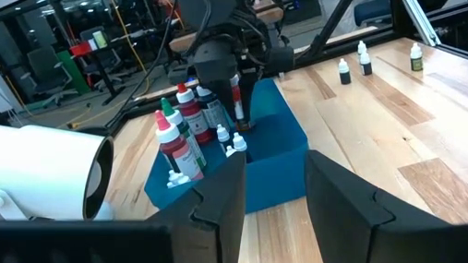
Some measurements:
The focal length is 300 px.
If you compare the red bottle located at (x=190, y=111) and the pink-labelled bottle located at (x=180, y=156), the one nearest the gripper jaws is the pink-labelled bottle.
